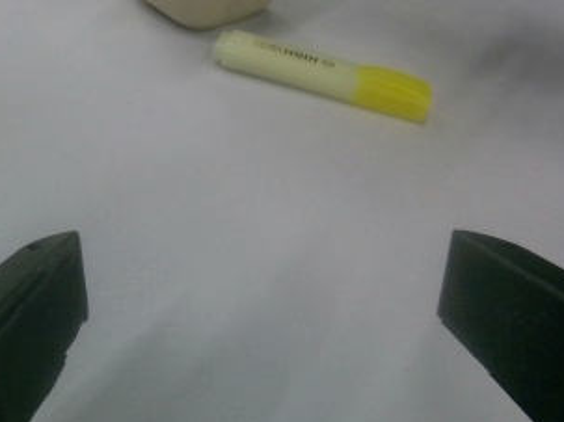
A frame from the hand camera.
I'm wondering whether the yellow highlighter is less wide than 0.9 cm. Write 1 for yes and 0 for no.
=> 0
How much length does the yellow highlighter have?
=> approximately 11.9 cm
